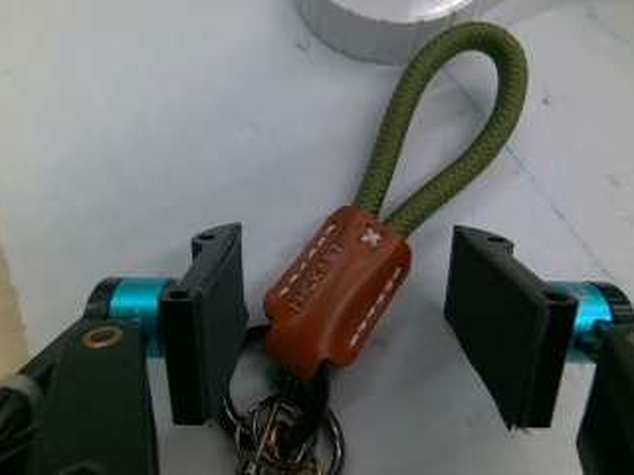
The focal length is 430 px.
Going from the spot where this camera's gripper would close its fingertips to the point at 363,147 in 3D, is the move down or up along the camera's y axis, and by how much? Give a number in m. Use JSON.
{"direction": "up", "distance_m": 0.033}

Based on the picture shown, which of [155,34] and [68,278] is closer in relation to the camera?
[68,278]

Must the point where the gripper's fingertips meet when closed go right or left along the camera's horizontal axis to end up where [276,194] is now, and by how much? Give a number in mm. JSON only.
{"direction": "left", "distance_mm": 18}

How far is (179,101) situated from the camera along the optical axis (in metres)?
0.125

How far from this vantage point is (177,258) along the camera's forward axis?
0.111 metres

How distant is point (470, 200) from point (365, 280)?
4.2 cm

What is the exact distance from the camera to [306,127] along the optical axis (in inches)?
4.86

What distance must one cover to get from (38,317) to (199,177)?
0.054 m

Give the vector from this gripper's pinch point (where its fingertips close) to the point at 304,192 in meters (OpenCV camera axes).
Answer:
(-0.010, -0.020, 0.004)

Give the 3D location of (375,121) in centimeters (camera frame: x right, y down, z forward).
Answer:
(1.7, -3.3, 12.5)

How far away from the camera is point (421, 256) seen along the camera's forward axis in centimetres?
11.3

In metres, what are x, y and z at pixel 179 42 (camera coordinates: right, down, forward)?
(-0.042, -0.060, 0.131)

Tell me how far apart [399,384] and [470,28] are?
95 millimetres

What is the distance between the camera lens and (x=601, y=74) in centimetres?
13.2

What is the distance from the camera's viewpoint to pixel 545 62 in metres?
0.132

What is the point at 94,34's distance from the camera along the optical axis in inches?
5.16

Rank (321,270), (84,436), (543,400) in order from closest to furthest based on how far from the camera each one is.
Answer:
(84,436), (543,400), (321,270)

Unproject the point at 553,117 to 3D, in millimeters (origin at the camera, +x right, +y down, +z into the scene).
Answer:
(69, -35, 127)

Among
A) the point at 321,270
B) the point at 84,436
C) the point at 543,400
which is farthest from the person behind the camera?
the point at 321,270

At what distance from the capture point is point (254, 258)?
0.112m

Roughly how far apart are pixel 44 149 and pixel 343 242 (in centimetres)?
8.9

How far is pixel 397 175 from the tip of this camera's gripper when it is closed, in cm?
3.0

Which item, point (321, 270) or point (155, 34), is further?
point (155, 34)

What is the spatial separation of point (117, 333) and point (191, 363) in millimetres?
12

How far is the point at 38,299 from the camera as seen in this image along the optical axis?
107mm

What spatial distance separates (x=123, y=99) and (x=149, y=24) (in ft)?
0.091

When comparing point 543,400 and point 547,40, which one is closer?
point 543,400
